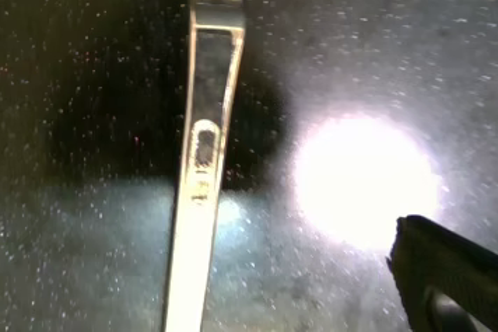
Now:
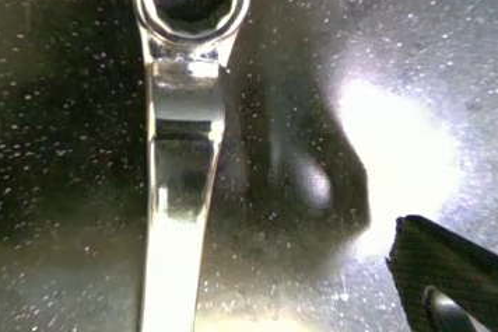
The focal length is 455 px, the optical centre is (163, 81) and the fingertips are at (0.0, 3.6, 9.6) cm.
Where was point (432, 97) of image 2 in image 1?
[410, 23]
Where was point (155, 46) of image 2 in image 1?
out of view
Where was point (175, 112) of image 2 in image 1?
[210, 21]
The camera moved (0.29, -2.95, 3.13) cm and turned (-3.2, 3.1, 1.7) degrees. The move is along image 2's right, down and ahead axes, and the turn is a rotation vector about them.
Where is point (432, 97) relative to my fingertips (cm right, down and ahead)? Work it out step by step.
In image 1: (410, 23)
Lens distortion: small
Corrected for the turn = (410, 23) rotated by (3.2, -3.1, -1.7) degrees = (379, -8)
Parallax in y = -8 − 97 = -105 px
Pixels from centre = -8 − 81 = -89 px
Depth = (focal length × move down − pixels from centre × move ahead) / parallax = (455 × (-2.95) − (-89) × 3.13) / (-105) = (-1342.25 − (-278.57)) / (-105) = -1063.68 / (-105) = 10.1 cm
Right of the camera = (x − centre x) × depth / focal length = (432 − 163) × 10.1 / 455 = 6.0 cm
Down from the camera = (y − centre y) × depth / focal length = (97 − 81) × 10.1 / 455 = 0.4 cm
Offset = (right, down, depth) − fingertips = (6.0, 0.4, 10.1) − (0.0, 3.6, 9.6) = (6.0, -3.2, 0.5) cm
Between the fingers? no
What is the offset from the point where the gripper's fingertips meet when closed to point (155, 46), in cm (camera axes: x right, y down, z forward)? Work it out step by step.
In image 1: out of view, so can't triangulate
Depth by eye ≈ 9.0 cm
Right of the camera = (x − centre x) × depth / focal length = (155 − 163) × 9.0 / 455 = -0.2 cm
Down from the camera = (y − centre y) × depth / focal length = (46 − 81) × 9.0 / 455 = -0.7 cm
Offset = (right, down, depth) − fingertips = (-0.2, -0.7, 9.0) − (0.0, 3.6, 9.6) = (-0.2, -4.3, -0.6) cm
Between the fingers? no
